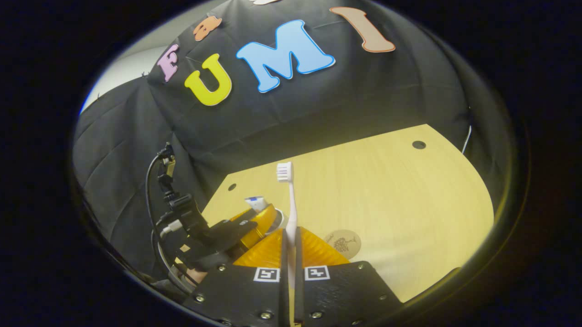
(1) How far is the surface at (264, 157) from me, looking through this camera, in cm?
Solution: 81.1 cm.
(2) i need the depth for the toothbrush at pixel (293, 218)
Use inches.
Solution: 5.8 in.
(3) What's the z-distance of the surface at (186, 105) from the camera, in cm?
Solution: 68.7 cm.
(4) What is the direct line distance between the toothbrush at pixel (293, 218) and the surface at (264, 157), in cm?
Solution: 68.7 cm.
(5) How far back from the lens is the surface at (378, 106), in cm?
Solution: 45.6 cm.
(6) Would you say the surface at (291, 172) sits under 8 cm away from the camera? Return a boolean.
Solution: False
